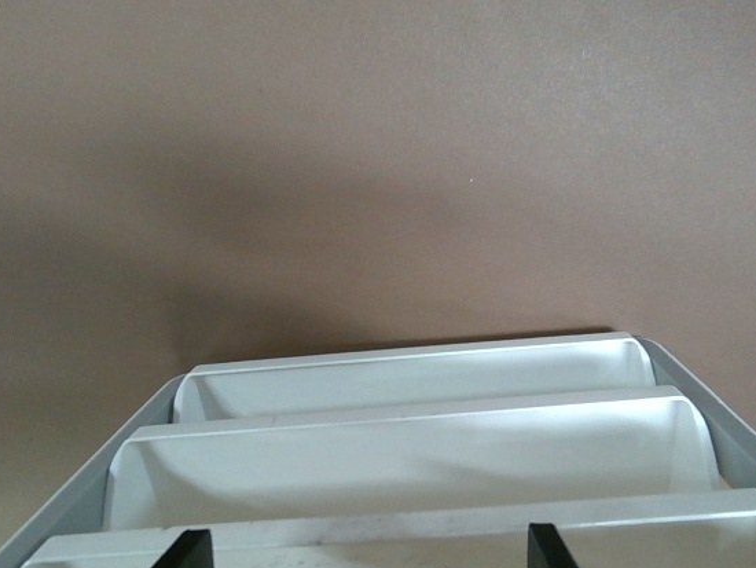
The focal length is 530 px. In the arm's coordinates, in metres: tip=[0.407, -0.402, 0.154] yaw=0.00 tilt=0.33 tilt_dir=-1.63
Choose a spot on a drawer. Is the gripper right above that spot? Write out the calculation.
Drawer: at (417, 461)
Going straight down, the gripper lands at: (375, 518)
Error right in the image ~ 0.013 m
Error up in the image ~ -0.028 m (measured parallel to the ground, though from here the point appears above the landing spot)
Image right, in the arm's axes = (cos(yaw), sin(yaw)) = (cos(0.00), sin(0.00)) = (1.000, 0.000)
Image up, in the arm's axes = (-sin(yaw), cos(yaw)) = (0.000, 1.000)
Move = error right * image right + error up * image up = 0.013 * (1.000, 0.000) + (-0.028) * (0.000, 1.000) = (0.013, -0.028) m
New position = tip + move = (0.407, -0.402) + (0.013, -0.028) = (0.420, -0.430) m
Distance to move = sqrt(0.013**2 + (-0.028)**2) = 0.031 m
Lined up (within 0.02 m)? 0.031 >= 0.02, so no
